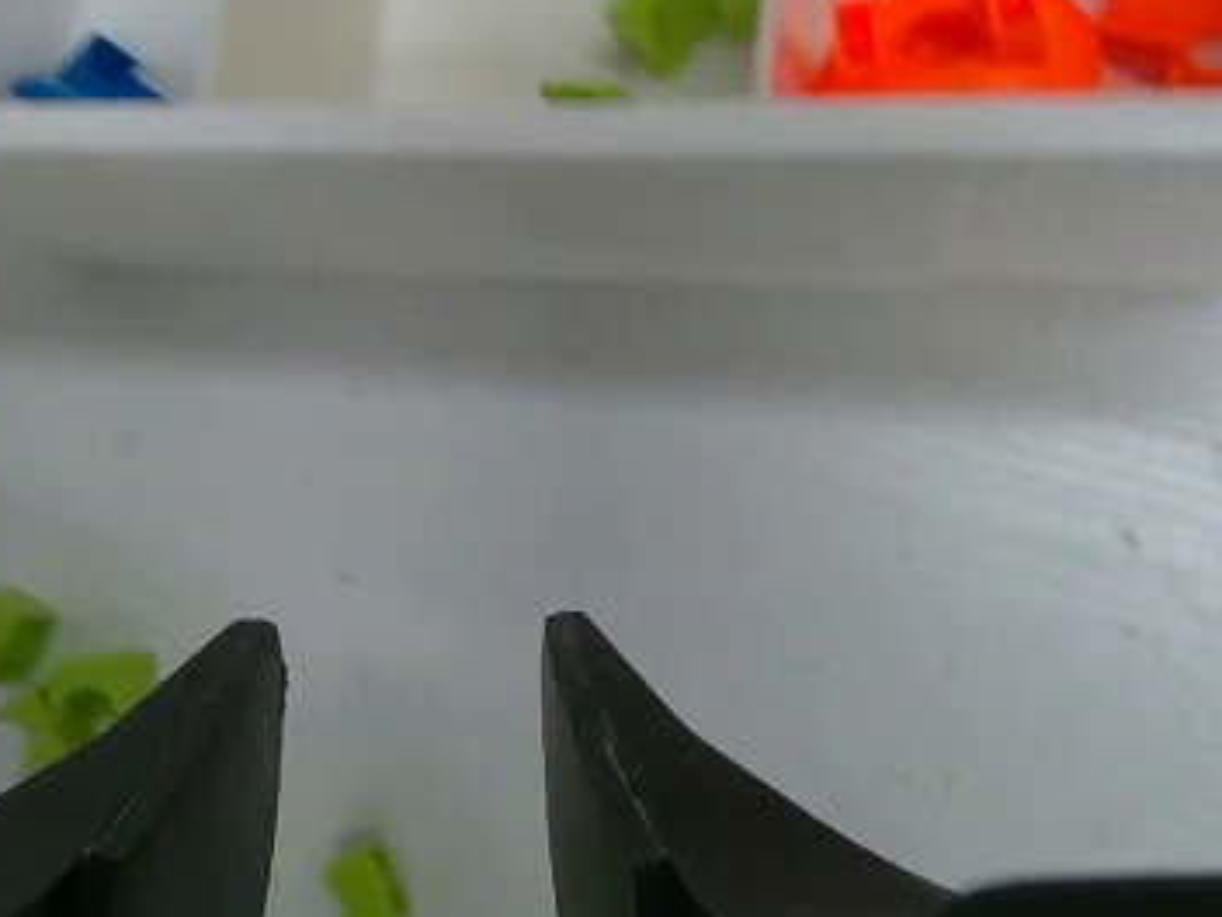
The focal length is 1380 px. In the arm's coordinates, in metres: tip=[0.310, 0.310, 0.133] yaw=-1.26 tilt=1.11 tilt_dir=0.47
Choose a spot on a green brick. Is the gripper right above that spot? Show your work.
Green brick: pixel (1, 633)
Going straight down, the gripper lands at: (623, 691)
Gap right in the picture ≈ -0.123 m
Gap up in the picture ≈ 0.014 m
Picture right, in the arm's axes = (cos(yaw), sin(yaw)) = (cos(-1.26), sin(-1.26)) = (0.306, -0.952)
Picture up, in the arm's axes = (-sin(yaw), cos(yaw)) = (0.952, 0.306)
Move = gap right × picture right + gap up × picture up = -0.123 × (0.306, -0.952) + 0.014 × (0.952, 0.306) = (-0.024, 0.121) m
Goal = tip + move = (0.310, 0.310) + (-0.024, 0.121) = (0.286, 0.431) m
Distance to move = √((-0.024)² + 0.121²) = 0.123 m
Lined up (within 0.02 m)? 0.123 ≥ 0.02, so no
